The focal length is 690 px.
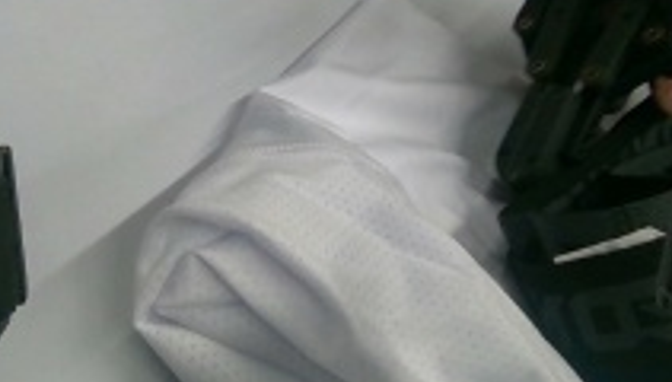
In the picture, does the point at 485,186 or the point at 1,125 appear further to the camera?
the point at 485,186

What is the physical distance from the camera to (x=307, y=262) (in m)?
0.15

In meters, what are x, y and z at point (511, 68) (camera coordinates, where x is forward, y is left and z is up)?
(0.325, -0.081, 0.057)

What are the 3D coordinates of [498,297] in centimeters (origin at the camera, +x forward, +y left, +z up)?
(17.0, -3.8, -2.5)

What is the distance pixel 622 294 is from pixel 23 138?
0.17m

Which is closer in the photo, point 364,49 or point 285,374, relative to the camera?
point 285,374

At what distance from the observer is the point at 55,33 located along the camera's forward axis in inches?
8.16

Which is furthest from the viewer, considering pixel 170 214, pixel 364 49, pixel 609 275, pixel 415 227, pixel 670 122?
pixel 364 49

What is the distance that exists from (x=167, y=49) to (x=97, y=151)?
0.181 feet

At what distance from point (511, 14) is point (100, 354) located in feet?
0.96

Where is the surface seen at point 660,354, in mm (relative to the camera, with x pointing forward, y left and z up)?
(190, -83, -42)

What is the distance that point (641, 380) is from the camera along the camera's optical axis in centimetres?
19.3

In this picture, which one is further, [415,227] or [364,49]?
[364,49]

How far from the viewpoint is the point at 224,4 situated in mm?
259

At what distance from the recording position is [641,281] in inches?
7.59

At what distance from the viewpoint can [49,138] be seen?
0.597 feet

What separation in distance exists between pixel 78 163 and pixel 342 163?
71mm

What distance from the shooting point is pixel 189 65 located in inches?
8.98

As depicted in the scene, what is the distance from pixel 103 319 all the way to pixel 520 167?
0.14 metres

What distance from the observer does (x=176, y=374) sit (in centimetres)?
15.1

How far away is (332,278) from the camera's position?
14.8 cm

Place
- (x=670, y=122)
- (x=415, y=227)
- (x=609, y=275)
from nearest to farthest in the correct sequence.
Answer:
(x=415, y=227)
(x=609, y=275)
(x=670, y=122)

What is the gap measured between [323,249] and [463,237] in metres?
0.10
